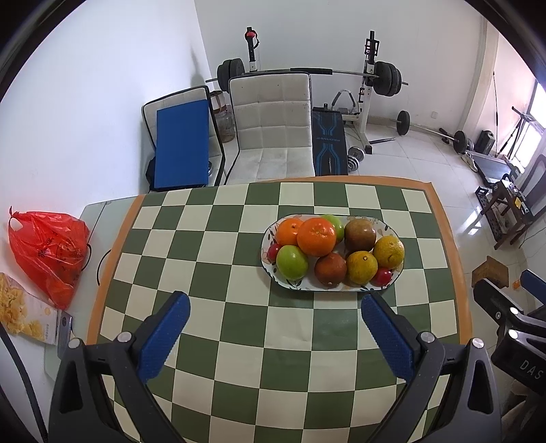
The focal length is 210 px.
the green-and-cream checkered mat at [238, 323] to the brownish round fruit at [359, 234] dist: 26.4 cm
the green apple at [291, 262] to the dark reddish-brown fruit at [330, 268] dist: 6.2 cm
the small red fruit at [381, 277] to the large orange at [316, 236] dist: 14.0 cm
the large orange at [316, 236] est. width: 6.3 cm
the green apple at [291, 262] grip opening: 6.1 cm
